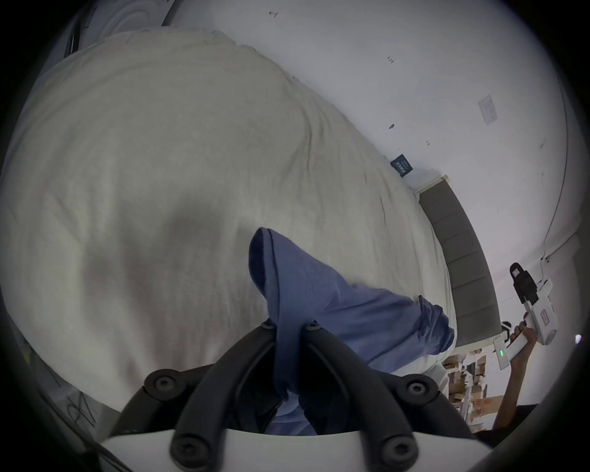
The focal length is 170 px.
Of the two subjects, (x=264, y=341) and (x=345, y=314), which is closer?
(x=264, y=341)

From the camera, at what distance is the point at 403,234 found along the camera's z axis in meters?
0.49

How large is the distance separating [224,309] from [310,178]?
0.22 metres

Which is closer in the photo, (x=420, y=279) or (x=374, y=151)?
(x=420, y=279)

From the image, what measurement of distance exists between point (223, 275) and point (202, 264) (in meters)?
0.02

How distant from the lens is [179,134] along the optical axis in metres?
0.15

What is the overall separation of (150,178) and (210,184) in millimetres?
62

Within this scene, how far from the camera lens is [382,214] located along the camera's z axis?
42.0 cm

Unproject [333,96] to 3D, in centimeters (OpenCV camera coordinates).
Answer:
(22.2, -80.9, 78.2)

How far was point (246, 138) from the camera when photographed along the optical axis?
0.21 meters

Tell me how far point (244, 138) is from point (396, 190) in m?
0.69

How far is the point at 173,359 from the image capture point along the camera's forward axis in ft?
0.28

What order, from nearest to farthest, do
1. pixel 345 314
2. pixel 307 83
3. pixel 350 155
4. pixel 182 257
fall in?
pixel 182 257 < pixel 345 314 < pixel 350 155 < pixel 307 83

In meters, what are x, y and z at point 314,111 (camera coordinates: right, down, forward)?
(0.057, -0.381, 0.440)

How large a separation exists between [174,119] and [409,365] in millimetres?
616

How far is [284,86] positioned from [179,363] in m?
0.65

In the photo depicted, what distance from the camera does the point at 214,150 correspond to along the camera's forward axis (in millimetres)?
175

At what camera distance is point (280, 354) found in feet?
0.25

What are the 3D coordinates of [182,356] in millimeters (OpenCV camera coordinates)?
(-84, 89, 92)

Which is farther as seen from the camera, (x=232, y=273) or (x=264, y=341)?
(x=232, y=273)

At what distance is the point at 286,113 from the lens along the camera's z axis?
1.038ft

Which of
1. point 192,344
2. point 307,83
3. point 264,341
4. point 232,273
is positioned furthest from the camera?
point 307,83

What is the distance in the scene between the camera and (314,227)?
0.755ft
